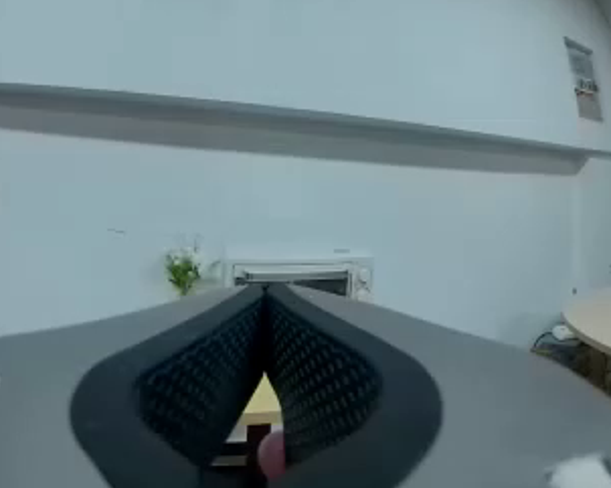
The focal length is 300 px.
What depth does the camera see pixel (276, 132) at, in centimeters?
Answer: around 116.3 centimeters
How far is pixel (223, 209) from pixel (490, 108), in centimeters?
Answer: around 130.6 centimeters
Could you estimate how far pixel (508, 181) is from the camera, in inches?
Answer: around 60.4 inches
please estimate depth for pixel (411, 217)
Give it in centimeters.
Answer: around 138.6 centimeters
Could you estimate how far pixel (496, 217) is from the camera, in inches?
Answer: around 60.5 inches
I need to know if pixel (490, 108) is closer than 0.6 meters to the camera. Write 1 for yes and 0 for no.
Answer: 0
